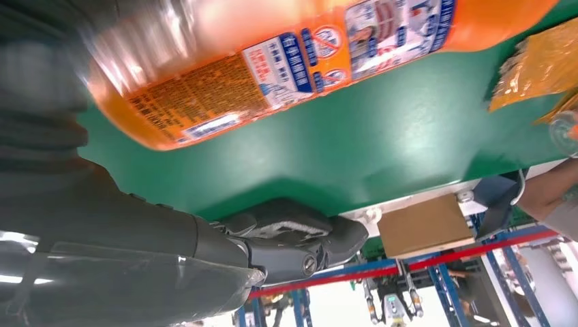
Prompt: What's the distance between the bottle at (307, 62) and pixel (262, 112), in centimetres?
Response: 4 centimetres

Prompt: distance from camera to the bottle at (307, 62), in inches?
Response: 6 inches

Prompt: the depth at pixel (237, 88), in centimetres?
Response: 15 centimetres

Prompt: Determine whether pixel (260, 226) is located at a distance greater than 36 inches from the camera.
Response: no

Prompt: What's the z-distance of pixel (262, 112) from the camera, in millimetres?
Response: 168 millimetres

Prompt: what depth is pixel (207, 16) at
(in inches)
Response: 5 inches

